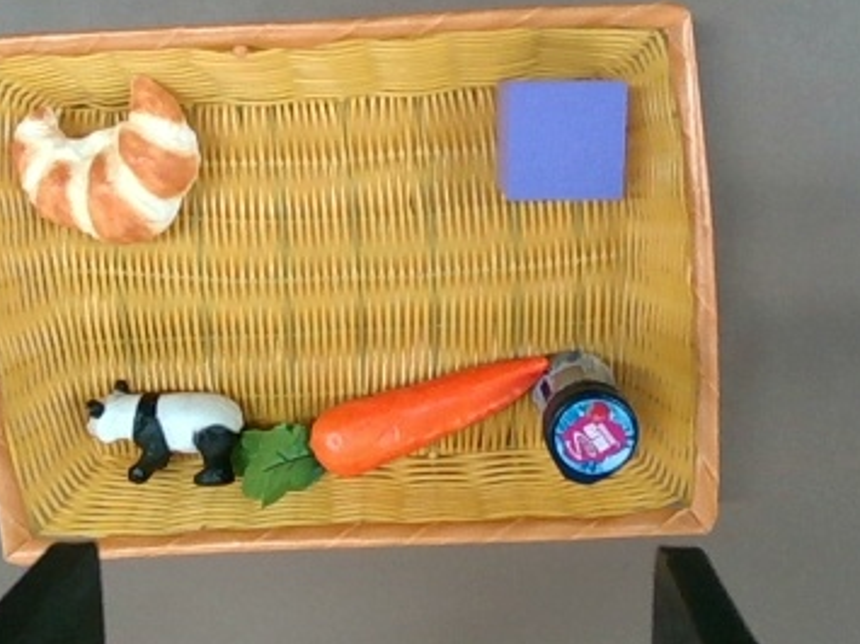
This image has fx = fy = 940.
(1) If the gripper were to line up with the basket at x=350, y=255, would it shift left or right?
Solution: left
(2) Tell me the distance from the viewpoint to the basket. (in cm) Digits only.
Solution: 55.0
(3) Up or down, in the image from the gripper's camera, to point the fingers at the basket?
Solution: up
